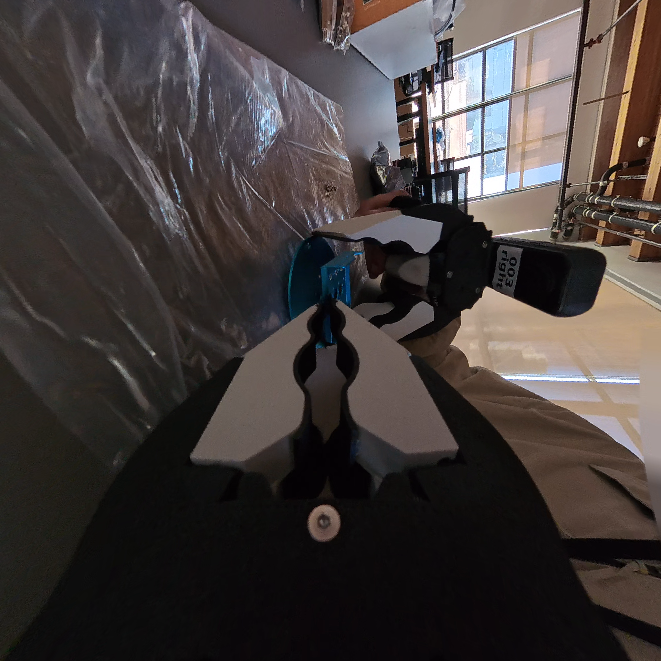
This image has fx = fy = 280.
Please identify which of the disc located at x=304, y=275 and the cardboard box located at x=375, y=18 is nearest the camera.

The disc

